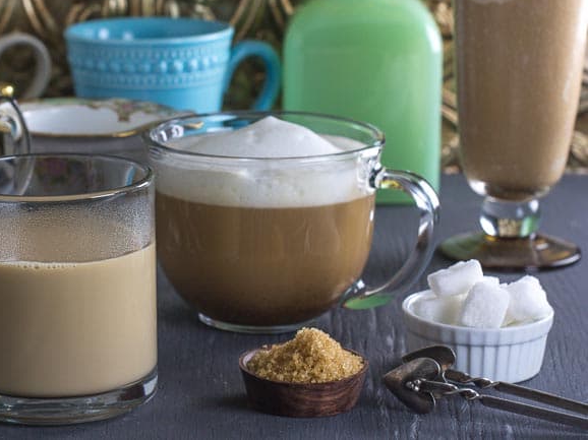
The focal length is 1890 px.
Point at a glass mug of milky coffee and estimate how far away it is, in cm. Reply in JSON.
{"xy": [38, 287], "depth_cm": 76.3}
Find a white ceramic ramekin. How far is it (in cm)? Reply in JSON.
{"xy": [482, 346], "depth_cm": 80.3}
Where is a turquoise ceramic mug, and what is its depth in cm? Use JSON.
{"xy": [165, 62], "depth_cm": 110.4}
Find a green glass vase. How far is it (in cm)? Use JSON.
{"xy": [370, 54], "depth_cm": 107.4}
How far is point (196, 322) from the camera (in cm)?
89.3
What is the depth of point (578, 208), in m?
1.08
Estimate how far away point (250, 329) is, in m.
0.88
